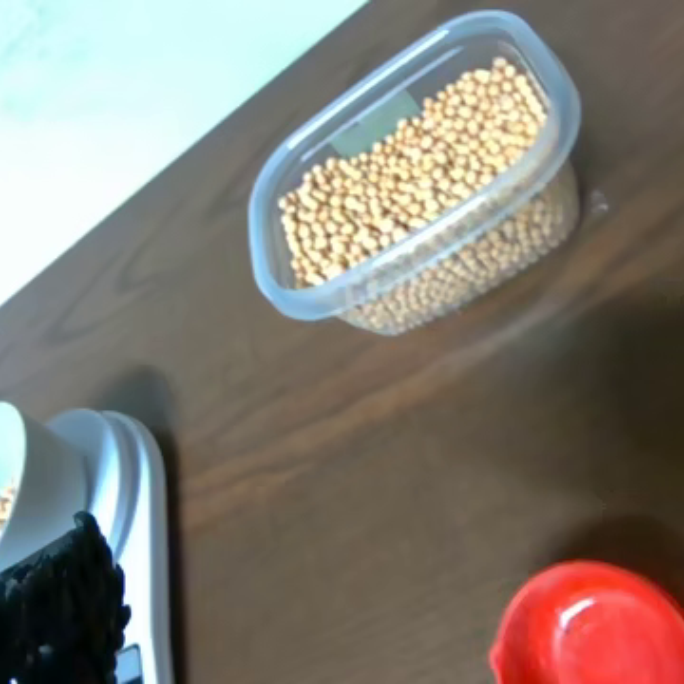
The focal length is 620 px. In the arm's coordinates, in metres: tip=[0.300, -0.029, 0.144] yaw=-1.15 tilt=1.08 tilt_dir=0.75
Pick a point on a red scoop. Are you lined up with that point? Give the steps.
Red scoop: at (593, 627)
Spot straight below the gripper: (626, 649)
Offset right in the image ~ -0.010 m
Offset up in the image ~ 0.007 m
Image right, in the arm's axes = (cos(yaw), sin(yaw)) = (cos(-1.15), sin(-1.15)) = (0.408, -0.913)
Image up, in the arm's axes = (-sin(yaw), cos(yaw)) = (0.913, 0.408)
Move = offset right * image right + offset up * image up = -0.010 * (0.408, -0.913) + 0.007 * (0.913, 0.408) = (0.002, 0.012) m
New position = tip + move = (0.300, -0.029) + (0.002, 0.012) = (0.302, -0.017) m
Length of the move = sqrt(0.002**2 + 0.012**2) = 0.012 m
Lined up (within 0.02 m)? 0.012 < 0.02, so yes
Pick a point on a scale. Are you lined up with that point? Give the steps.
Scale: at (109, 436)
Spot straight below the gripper: (626, 649)
Offset right in the image ~ -0.269 m
Offset up in the image ~ 0.119 m
Image right, in the arm's axes = (cos(yaw), sin(yaw)) = (cos(-1.15), sin(-1.15)) = (0.408, -0.913)
Image up, in the arm's axes = (-sin(yaw), cos(yaw)) = (0.913, 0.408)
Move = offset right * image right + offset up * image up = -0.269 * (0.408, -0.913) + 0.119 * (0.913, 0.408) = (-0.001, 0.294) m
New position = tip + move = (0.300, -0.029) + (-0.001, 0.294) = (0.299, 0.265) m
Length of the move = sqrt((-0.001)**2 + 0.294**2) = 0.294 m
Lined up (within 0.02 m)? 0.294 >= 0.02, so no
